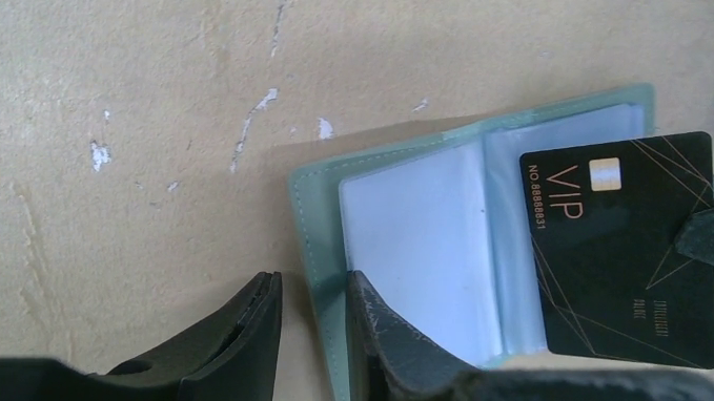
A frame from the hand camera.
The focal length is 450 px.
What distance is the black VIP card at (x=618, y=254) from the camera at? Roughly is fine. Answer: 155 millimeters.
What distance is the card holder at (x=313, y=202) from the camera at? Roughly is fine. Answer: 156 millimeters.
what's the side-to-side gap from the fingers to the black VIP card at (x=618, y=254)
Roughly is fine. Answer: 106 millimeters to the right.
